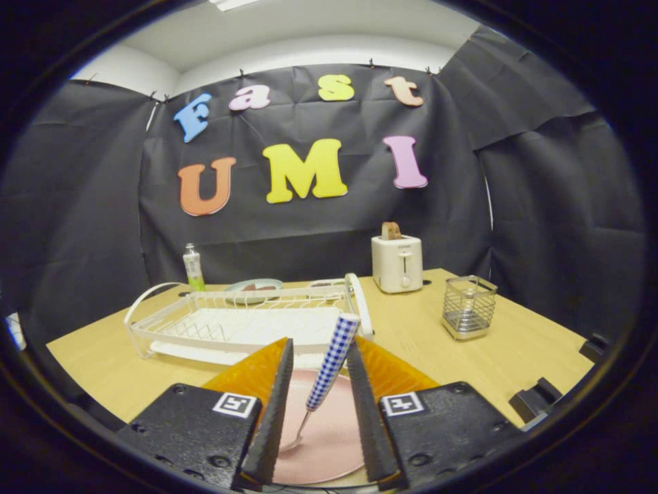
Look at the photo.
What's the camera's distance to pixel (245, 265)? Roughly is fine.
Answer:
approx. 90cm
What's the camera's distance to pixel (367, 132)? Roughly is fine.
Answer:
approx. 89cm
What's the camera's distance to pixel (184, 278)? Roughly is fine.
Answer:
approx. 88cm
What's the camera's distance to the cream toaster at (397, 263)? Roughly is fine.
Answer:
approx. 57cm
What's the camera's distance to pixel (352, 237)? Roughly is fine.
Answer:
approx. 91cm
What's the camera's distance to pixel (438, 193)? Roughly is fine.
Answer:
approx. 90cm
